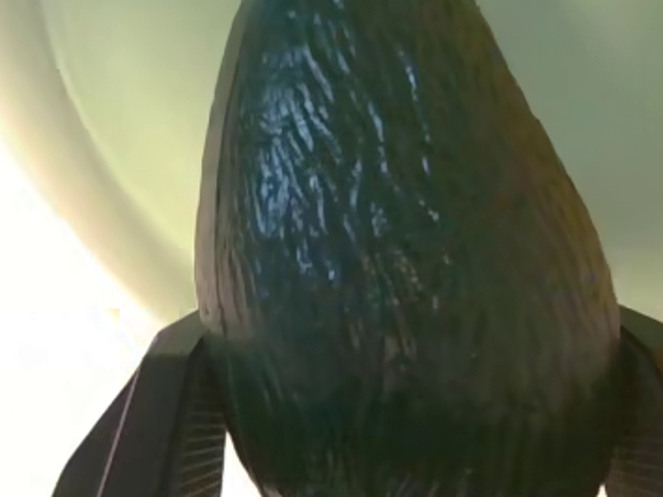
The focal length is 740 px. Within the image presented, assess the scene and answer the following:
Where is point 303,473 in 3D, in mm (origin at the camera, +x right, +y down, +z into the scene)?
(-3, 28, 91)

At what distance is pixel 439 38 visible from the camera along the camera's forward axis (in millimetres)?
90

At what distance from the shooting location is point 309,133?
0.290 feet

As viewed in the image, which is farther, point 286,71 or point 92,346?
point 92,346

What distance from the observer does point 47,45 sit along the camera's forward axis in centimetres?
16.1

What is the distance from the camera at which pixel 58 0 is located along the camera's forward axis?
6.17 inches

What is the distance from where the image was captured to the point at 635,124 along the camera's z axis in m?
0.17

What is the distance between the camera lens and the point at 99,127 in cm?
16.8

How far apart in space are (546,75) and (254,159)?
94mm

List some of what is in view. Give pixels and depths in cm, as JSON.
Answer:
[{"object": "dark avocado", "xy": [406, 253], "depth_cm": 8.3}]

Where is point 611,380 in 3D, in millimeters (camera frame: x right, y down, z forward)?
(38, 18, 97)

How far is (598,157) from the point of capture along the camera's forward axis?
16.9 cm

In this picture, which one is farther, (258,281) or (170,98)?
(170,98)

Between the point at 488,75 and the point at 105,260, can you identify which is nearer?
the point at 488,75

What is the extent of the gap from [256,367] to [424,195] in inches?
1.18

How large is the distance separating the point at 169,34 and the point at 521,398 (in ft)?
0.37

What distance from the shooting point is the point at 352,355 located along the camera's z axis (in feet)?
0.28
